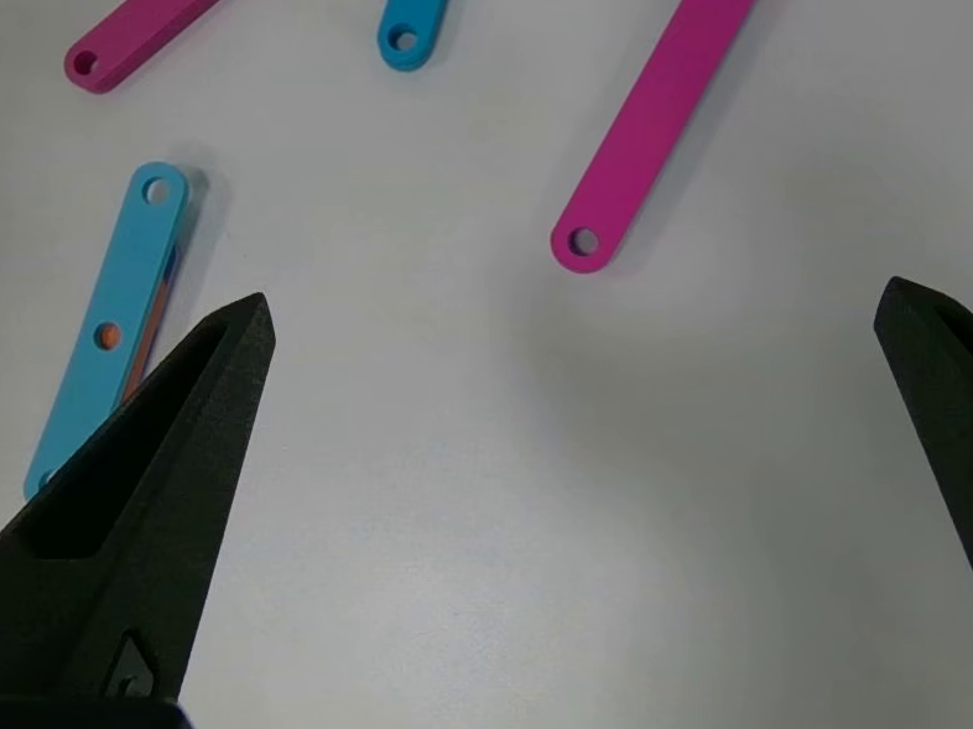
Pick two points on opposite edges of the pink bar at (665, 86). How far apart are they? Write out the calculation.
True size ≈ 1.9 cm
Edge pixels: (641, 73), (696, 103)
Size in pixels = √((696 - 641)² + (103 - 73)²) = 63 px
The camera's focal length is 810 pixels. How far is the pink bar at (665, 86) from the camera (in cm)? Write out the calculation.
Depth = focal length · true size / size in pixels = 810 · 1.9 / 63 = 24.4 cm
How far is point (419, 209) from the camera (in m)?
0.265
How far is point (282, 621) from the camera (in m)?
0.253
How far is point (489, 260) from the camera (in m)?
0.260
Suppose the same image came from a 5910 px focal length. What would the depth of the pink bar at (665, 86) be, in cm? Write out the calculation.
Depth = focal length · true size / size in pixels = 5910 · 1.9 / 63 = 178.2 cm
